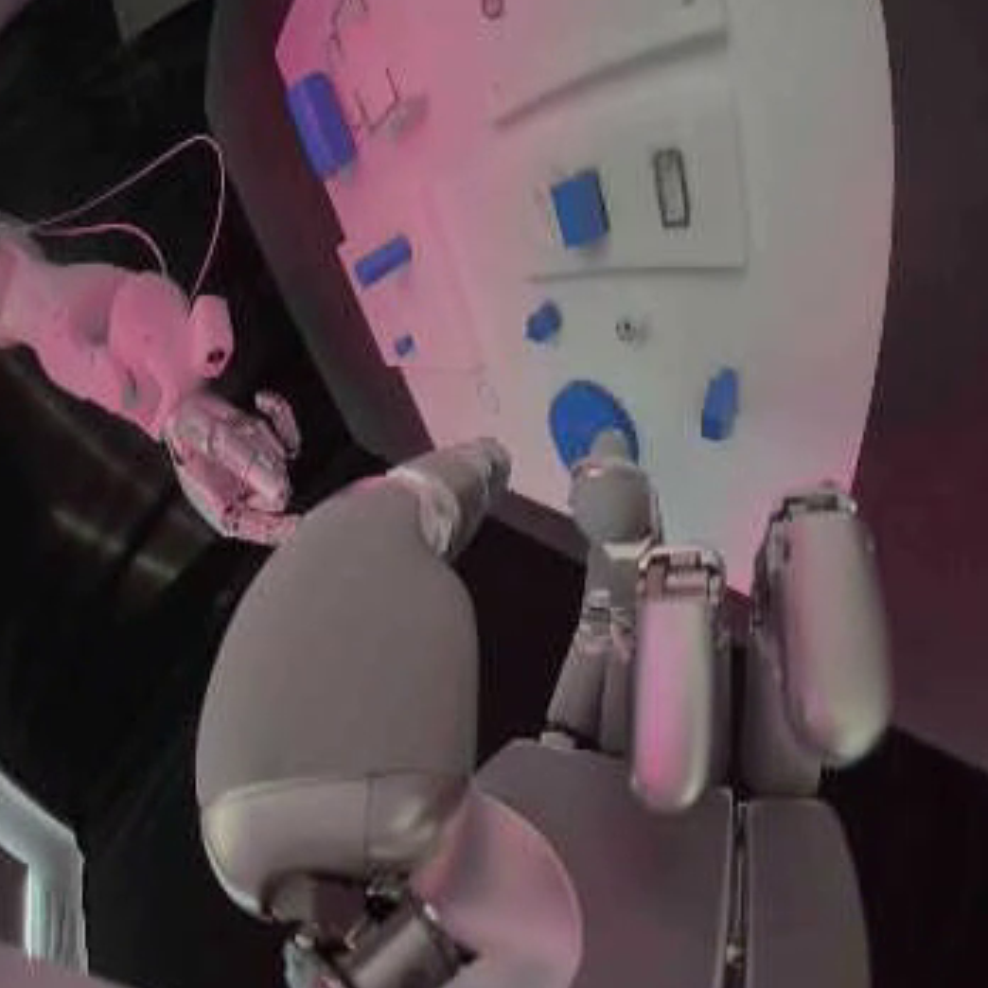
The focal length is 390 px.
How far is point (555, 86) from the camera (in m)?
0.116
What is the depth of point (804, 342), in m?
0.122
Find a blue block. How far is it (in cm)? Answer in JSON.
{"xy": [577, 202], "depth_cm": 13.1}
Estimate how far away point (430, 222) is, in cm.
21.4
